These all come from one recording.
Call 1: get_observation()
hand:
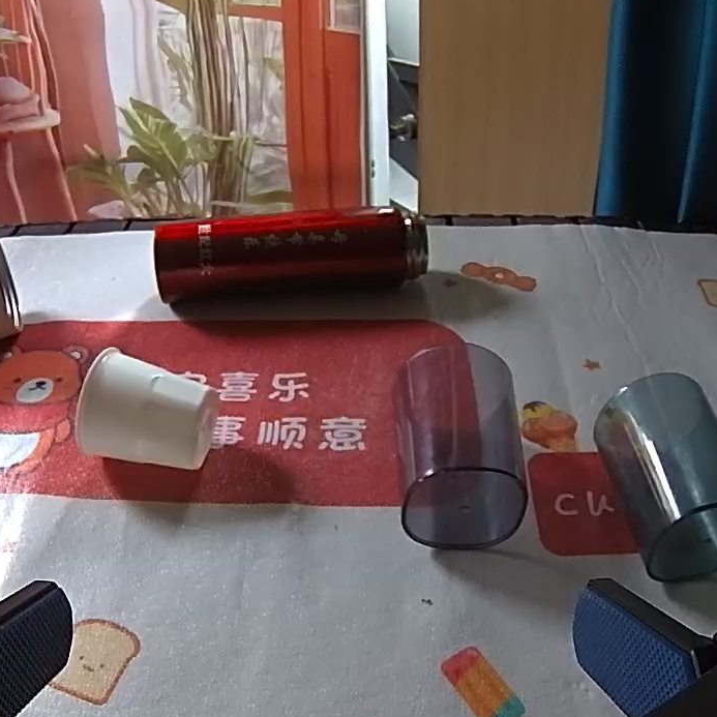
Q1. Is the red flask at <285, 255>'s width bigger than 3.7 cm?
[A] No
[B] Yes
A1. [B]

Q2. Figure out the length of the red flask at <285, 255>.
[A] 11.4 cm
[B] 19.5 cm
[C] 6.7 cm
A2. [B]

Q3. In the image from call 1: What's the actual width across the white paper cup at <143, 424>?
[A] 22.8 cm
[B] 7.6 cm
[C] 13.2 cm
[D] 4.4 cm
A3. [B]

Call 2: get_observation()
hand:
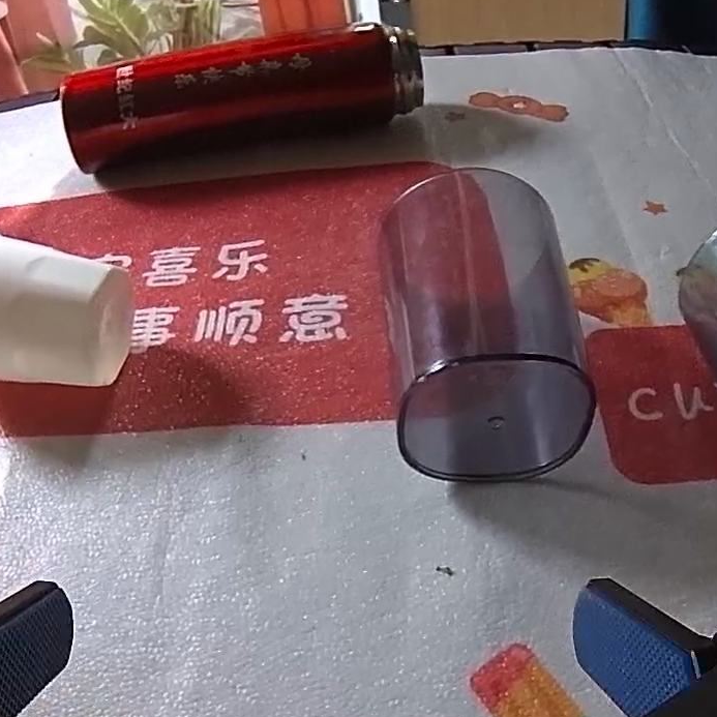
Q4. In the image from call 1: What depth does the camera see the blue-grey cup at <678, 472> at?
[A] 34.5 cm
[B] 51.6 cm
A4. [A]

